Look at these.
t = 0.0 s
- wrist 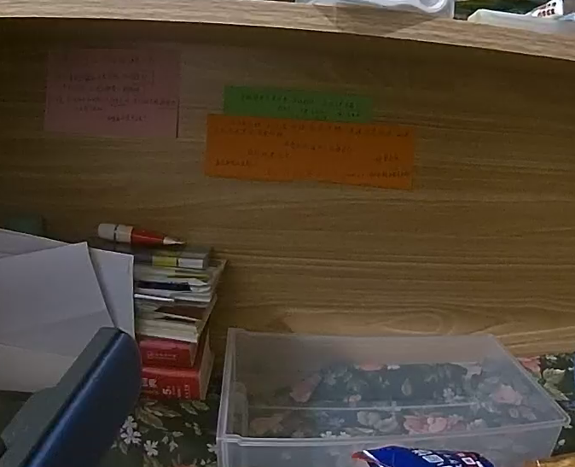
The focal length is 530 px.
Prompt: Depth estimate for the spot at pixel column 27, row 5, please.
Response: around 26.6 centimetres

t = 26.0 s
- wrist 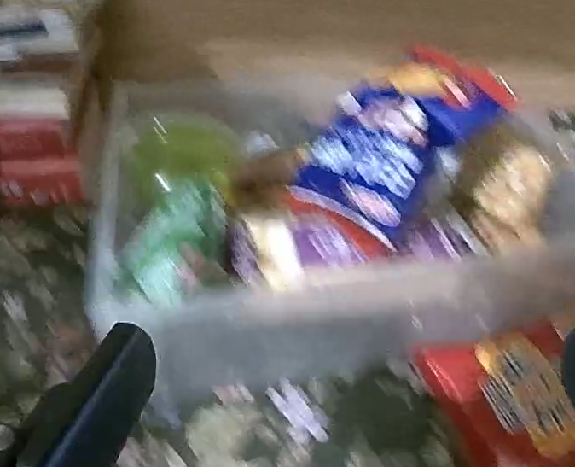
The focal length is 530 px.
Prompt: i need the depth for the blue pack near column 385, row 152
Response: around 21.5 centimetres

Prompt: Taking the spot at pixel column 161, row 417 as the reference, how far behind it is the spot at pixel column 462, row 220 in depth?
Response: around 5.1 centimetres

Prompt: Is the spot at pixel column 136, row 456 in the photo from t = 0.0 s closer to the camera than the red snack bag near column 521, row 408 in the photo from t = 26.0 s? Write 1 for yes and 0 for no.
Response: 0

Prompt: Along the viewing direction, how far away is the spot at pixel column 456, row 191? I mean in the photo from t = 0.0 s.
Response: around 51.6 centimetres

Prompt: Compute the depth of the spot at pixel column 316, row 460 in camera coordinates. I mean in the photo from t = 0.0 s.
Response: around 32.7 centimetres

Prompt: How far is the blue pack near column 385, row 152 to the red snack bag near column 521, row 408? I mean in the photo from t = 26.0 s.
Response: around 12.7 centimetres

